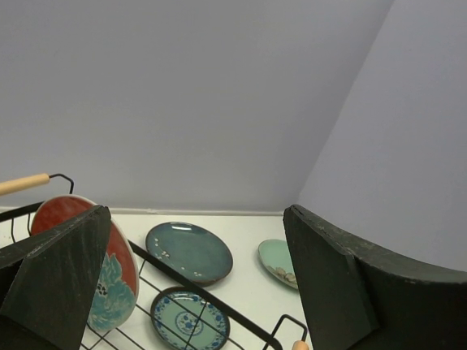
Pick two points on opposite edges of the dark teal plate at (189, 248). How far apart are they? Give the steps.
Actual size ≈ 20.7 cm
Opposite edges: (156, 226), (226, 274)
Apparent size = √((226 - 156)² + (274 - 226)²) = 85 px
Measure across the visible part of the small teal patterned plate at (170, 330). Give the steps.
Actual size ≈ 14.4 cm
Opposite edges: (154, 300), (221, 346)
Apparent size = √((221 - 154)² + (346 - 300)²) = 81 px
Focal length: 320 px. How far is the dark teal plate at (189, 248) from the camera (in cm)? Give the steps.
Distance from the camera = focal length × actual size / apparent size = 320 × 20.7 / 85 = 77.9 cm
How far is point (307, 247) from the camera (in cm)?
11.9
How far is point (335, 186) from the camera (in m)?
1.033
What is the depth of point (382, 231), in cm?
88.7
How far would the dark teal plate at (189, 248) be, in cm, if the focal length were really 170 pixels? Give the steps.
Distance from the camera = focal length × actual size / apparent size = 170 × 20.7 / 85 = 41.4 cm
